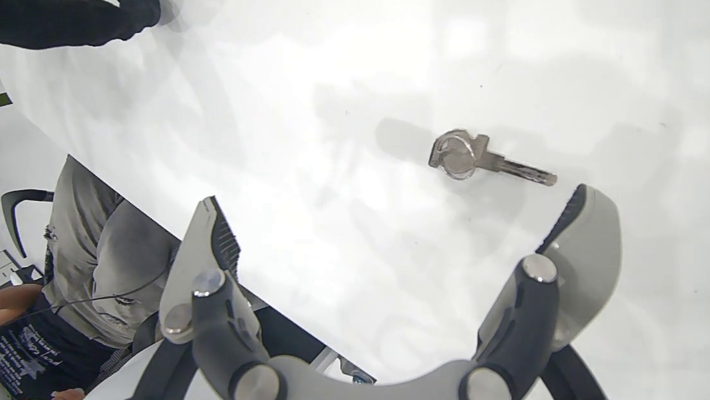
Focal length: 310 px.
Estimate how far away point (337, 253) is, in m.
0.24
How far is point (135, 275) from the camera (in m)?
0.68
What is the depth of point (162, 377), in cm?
7.5
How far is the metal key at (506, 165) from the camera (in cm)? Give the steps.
True size ≈ 6.4 cm
Opposite edges: (433, 148), (556, 178)
Apparent size = √((556 - 433)² + (178 - 148)²) = 127 px
Depth = focal length × true size / apparent size = 310 × 6.4 / 127 = 15.6 cm
